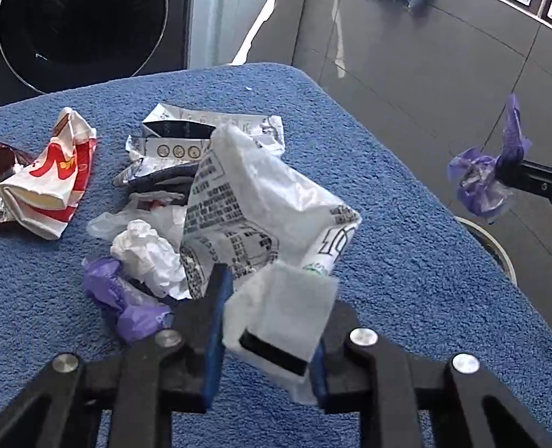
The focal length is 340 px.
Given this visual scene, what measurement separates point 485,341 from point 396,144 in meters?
0.739

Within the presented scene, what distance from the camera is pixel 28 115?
31.2cm

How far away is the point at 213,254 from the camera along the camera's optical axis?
143mm

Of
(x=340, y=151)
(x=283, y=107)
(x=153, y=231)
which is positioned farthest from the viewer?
(x=283, y=107)

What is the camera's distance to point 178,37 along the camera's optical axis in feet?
2.777

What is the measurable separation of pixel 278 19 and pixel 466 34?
2.124ft

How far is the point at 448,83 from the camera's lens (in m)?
0.669

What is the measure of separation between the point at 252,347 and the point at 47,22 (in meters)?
0.930

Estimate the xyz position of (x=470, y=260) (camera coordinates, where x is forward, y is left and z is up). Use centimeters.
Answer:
(28.7, -18.4, -3.9)

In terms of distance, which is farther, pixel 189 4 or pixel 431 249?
pixel 189 4

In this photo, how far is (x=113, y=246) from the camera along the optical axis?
193 mm

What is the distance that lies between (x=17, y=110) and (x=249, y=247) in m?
0.384

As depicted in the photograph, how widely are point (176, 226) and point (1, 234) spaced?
158mm

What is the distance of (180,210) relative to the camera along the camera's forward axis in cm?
23.0

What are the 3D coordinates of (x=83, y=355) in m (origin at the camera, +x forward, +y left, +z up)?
(0.180, 0.118, -0.086)

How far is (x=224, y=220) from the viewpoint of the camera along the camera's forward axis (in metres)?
0.134

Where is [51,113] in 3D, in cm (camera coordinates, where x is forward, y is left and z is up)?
(32.0, 26.2, 12.1)

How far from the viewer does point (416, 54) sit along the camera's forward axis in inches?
28.18

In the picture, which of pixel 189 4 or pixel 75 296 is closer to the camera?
pixel 75 296

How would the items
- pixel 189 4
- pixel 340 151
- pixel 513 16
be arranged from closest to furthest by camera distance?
1. pixel 340 151
2. pixel 513 16
3. pixel 189 4

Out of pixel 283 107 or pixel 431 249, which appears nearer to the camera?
pixel 431 249

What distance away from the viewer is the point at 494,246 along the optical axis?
0.608 metres

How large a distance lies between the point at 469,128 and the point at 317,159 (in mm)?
531
